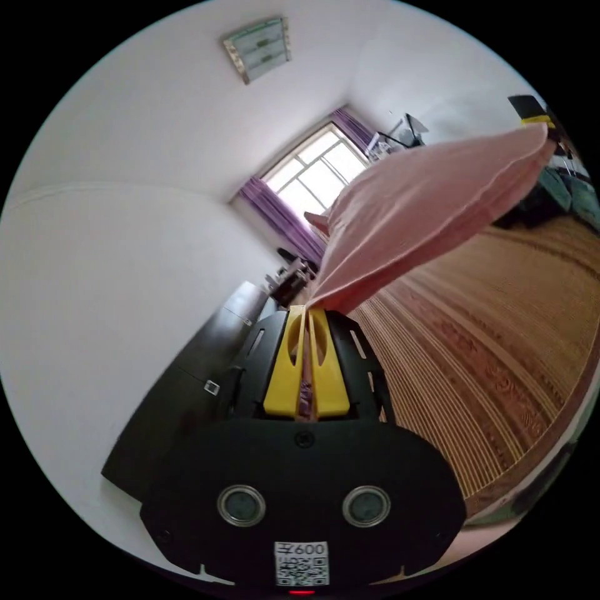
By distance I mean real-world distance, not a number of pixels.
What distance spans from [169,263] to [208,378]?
1406 mm

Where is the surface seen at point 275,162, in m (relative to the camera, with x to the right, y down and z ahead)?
(-0.815, -4.251, 4.147)

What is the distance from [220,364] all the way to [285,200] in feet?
16.316

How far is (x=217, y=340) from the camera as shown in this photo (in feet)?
5.073

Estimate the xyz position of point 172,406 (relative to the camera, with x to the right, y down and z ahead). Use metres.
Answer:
(-0.873, 0.664, 0.872)

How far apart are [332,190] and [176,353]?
212.87 inches

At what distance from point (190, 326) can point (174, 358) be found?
0.406 metres

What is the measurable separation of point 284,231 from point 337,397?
17.389 ft

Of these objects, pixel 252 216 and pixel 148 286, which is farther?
pixel 252 216

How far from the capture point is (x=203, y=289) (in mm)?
1910

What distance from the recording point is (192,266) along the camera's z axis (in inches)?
77.34

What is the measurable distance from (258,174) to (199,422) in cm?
582.8

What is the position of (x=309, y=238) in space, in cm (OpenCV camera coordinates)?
(17.2, -195.9, 484.1)

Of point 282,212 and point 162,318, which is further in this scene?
point 282,212

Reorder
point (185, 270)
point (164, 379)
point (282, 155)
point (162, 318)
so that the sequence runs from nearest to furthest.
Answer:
point (164, 379)
point (162, 318)
point (185, 270)
point (282, 155)

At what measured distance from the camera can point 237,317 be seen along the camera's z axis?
1.972m

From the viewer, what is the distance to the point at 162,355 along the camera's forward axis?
1076mm

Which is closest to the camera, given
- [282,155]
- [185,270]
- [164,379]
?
[164,379]

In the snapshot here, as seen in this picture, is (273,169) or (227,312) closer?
(227,312)

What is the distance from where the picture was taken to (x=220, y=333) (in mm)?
1634

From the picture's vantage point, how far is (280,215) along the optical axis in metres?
4.701

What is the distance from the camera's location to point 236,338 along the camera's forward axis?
1730mm

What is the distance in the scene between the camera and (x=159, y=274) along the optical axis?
1.468 metres
